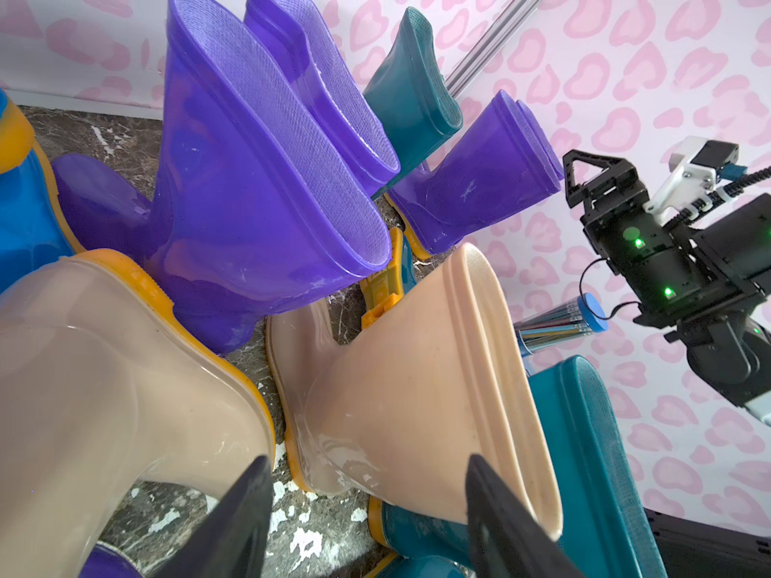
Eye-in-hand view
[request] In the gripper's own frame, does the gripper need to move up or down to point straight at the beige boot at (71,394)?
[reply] Down
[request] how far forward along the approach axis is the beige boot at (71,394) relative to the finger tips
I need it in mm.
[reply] 60 mm
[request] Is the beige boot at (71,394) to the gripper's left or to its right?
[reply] Left
